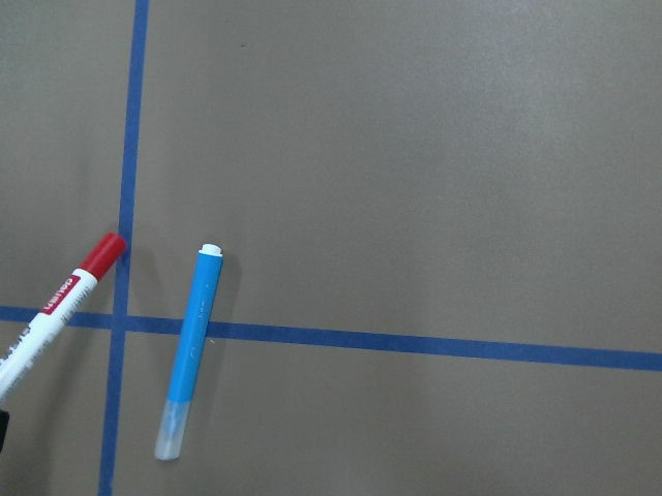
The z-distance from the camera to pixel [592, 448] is 267 mm.
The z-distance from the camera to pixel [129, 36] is 327 mm.
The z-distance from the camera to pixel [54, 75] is 334 mm.
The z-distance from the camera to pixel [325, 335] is 293 mm.
